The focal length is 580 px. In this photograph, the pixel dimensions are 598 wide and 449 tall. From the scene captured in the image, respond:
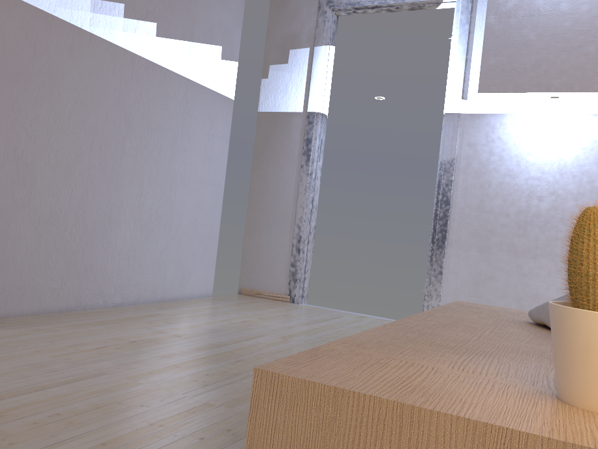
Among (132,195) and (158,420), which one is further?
(132,195)

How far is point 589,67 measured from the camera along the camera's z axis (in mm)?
3009

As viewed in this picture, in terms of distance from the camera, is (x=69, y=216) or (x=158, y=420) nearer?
(x=158, y=420)

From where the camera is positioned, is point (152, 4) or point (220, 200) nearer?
point (152, 4)

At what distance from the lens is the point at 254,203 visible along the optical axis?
161 inches

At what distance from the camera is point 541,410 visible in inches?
29.0

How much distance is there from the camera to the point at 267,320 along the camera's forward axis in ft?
10.1

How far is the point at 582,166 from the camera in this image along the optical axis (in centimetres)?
320

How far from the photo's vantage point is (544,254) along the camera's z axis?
3257mm

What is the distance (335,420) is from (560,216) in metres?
2.88

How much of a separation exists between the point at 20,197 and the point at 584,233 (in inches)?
89.3

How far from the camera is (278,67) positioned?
407 centimetres

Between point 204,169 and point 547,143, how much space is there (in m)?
2.03

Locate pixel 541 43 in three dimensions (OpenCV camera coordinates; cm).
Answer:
(131, -97, 312)

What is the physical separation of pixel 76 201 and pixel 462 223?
2.17 meters

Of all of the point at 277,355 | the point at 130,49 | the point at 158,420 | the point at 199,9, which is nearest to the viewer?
the point at 158,420

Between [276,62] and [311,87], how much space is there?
1.15 feet

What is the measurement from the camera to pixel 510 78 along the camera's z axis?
10.4ft

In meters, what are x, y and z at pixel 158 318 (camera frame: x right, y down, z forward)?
(-0.69, 0.46, 2.81)

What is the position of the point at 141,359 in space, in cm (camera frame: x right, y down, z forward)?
(-54, 46, 197)

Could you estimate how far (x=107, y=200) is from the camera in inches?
113

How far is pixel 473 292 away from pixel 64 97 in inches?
96.3

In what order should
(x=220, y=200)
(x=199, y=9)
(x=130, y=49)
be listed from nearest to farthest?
(x=130, y=49) < (x=199, y=9) < (x=220, y=200)
